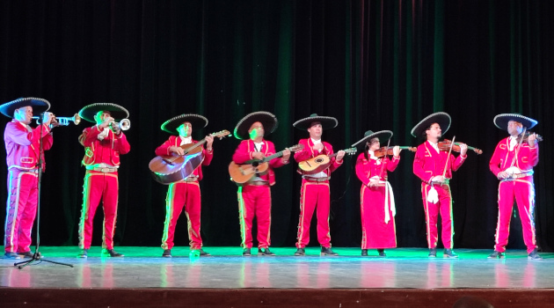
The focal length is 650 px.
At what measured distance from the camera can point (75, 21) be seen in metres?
9.91

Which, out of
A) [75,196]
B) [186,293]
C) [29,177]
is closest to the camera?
[186,293]

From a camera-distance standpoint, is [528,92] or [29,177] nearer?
[29,177]

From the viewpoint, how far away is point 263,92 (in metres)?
10.4

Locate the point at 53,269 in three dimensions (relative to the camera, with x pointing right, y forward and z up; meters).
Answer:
(-2.05, 5.99, -1.06)

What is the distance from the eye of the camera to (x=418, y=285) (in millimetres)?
5012

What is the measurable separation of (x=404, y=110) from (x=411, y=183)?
1.20 metres

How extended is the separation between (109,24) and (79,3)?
0.52 metres

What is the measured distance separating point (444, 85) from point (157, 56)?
4.65 m

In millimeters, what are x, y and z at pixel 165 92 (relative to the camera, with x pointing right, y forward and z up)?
(-1719, 10094, 944)

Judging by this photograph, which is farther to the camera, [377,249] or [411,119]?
[411,119]

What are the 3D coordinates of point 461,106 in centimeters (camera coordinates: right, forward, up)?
(302, 1070, 77)

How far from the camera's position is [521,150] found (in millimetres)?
8422

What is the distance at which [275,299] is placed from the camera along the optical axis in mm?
4656

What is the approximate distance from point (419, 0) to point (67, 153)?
20.0 feet

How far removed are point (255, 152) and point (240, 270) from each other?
103 inches

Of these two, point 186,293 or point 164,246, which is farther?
point 164,246

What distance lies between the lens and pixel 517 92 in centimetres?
1062

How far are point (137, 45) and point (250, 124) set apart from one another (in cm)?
251

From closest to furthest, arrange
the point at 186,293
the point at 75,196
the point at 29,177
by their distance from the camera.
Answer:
the point at 186,293
the point at 29,177
the point at 75,196

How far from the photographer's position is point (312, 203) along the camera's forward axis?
28.6 feet

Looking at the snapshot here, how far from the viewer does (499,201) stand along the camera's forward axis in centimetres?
851

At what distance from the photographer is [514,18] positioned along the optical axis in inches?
418
